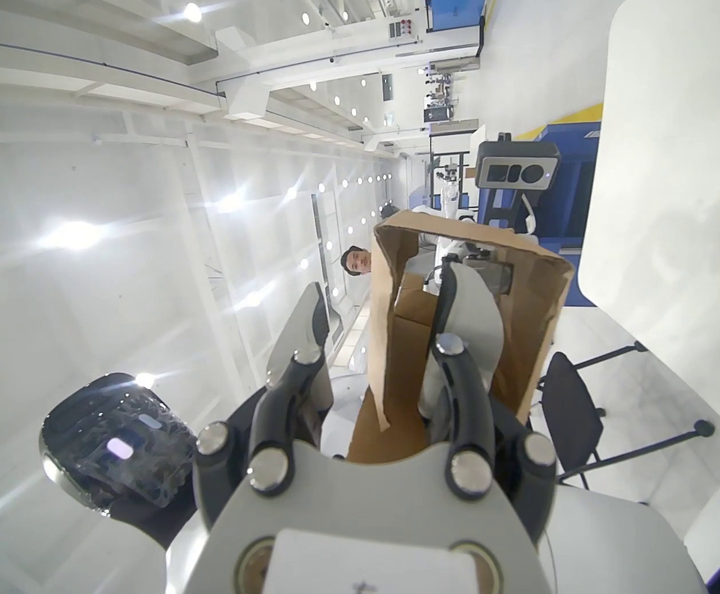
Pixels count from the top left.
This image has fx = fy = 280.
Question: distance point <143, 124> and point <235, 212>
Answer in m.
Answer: 1.71 m.

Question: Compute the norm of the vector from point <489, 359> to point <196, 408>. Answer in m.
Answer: 4.84 m.

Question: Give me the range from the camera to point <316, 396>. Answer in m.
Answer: 0.09 m.

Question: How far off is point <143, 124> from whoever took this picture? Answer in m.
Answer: 3.52 m.

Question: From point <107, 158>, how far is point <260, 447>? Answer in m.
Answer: 4.73 m.

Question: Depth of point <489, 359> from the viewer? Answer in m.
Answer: 0.09 m.

